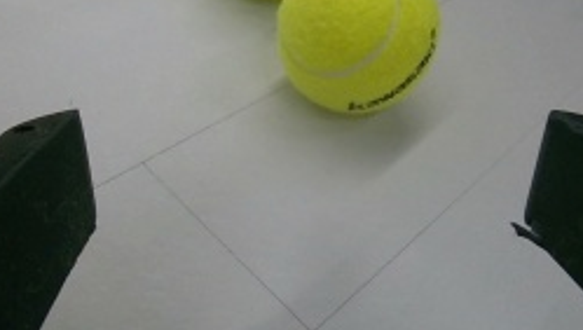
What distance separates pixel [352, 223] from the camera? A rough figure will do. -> 184 millimeters.
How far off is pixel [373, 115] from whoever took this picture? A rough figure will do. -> 229 millimeters.
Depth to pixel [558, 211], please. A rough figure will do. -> 87 millimeters.
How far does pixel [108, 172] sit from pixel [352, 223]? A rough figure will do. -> 91 millimeters.
